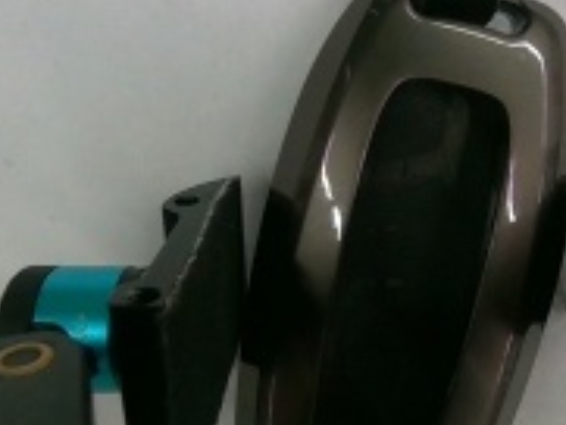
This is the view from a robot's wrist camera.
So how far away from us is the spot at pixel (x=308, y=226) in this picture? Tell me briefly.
Somewhere near 8.0 centimetres.

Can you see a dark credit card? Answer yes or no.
No

